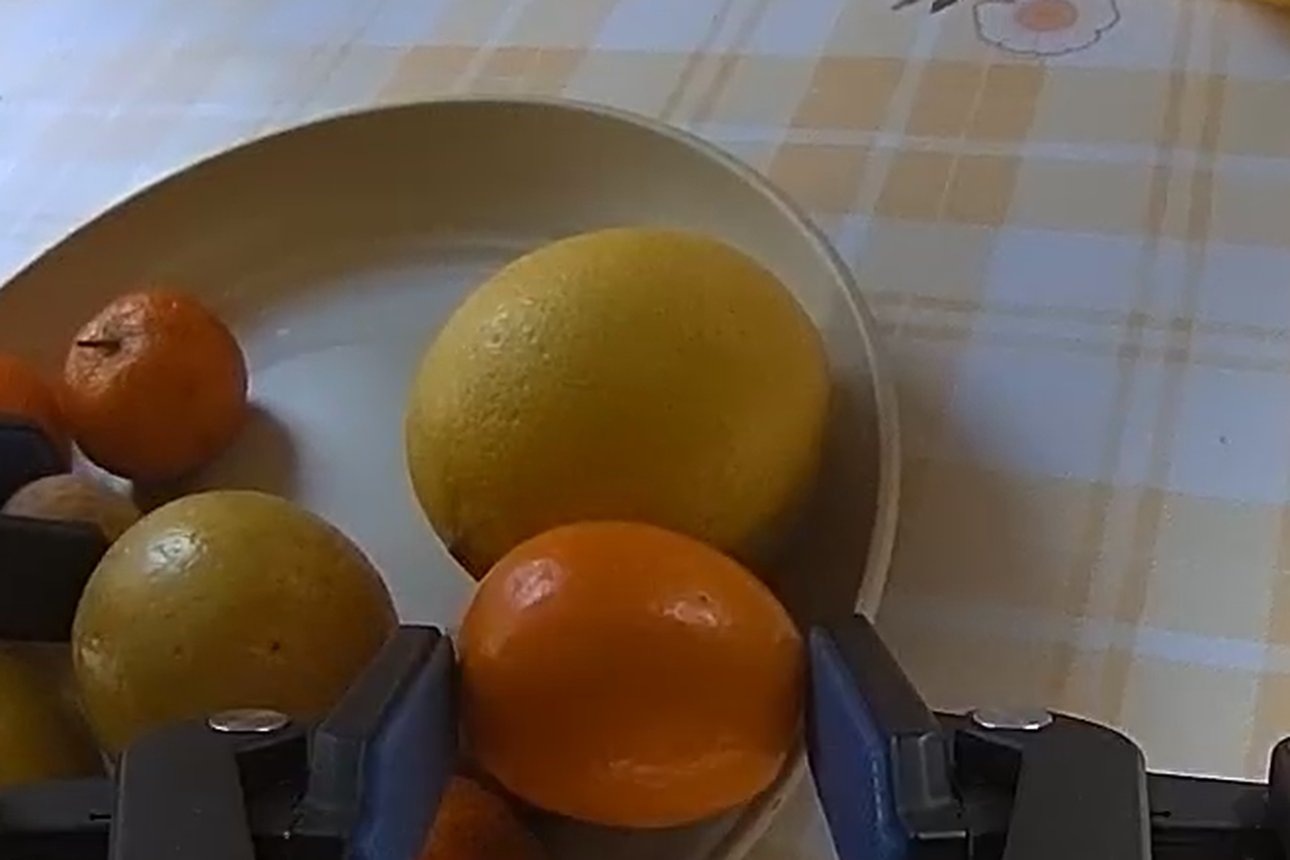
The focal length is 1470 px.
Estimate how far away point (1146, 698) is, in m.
0.189
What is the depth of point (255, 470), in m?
0.260
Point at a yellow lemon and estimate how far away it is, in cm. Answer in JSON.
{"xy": [235, 601], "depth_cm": 18.0}
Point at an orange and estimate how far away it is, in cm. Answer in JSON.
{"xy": [626, 671], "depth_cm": 13.2}
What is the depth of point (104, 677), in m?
0.181
